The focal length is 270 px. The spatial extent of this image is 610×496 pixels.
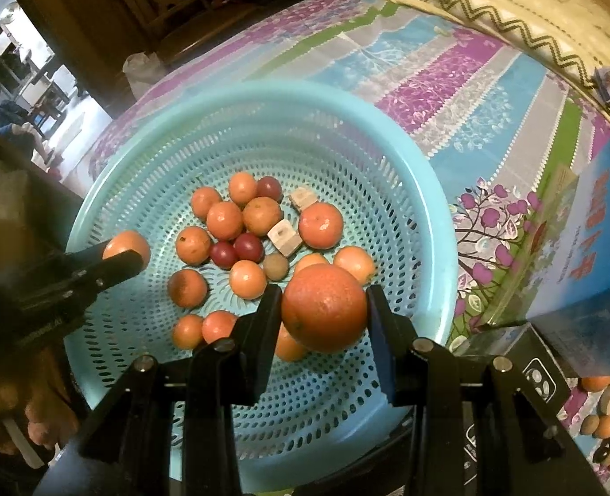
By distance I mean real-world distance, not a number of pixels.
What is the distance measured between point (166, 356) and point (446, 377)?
28.1cm

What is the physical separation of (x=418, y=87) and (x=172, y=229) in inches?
15.81

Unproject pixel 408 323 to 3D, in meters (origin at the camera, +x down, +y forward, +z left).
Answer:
(0.028, 0.092, -0.038)

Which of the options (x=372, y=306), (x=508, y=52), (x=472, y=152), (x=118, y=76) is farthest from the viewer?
(x=118, y=76)

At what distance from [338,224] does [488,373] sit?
199mm

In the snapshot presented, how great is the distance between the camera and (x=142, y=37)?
79.2 centimetres

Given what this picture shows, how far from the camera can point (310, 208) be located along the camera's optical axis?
261 millimetres

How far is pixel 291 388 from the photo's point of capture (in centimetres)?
22.5

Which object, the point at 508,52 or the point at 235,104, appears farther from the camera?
the point at 508,52

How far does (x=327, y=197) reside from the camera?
0.28 meters

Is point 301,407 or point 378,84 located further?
point 378,84

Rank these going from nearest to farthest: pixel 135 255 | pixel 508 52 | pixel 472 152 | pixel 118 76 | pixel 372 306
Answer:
pixel 372 306 < pixel 135 255 < pixel 472 152 < pixel 508 52 < pixel 118 76

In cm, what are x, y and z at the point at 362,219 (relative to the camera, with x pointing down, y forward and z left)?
(-2.7, 25.0, -5.3)

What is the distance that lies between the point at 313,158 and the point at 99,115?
244.3 centimetres

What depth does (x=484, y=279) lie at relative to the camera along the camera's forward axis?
0.727ft

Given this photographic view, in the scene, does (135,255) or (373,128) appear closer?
(135,255)

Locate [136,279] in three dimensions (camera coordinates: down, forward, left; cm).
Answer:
(4.0, 27.8, 20.1)

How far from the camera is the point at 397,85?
1.110 feet

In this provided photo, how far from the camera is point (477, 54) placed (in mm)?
336

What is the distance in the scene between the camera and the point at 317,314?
0.11m

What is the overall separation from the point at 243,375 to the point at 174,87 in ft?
1.91

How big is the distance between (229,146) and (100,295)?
0.22 m

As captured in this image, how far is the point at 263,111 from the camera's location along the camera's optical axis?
0.822 feet
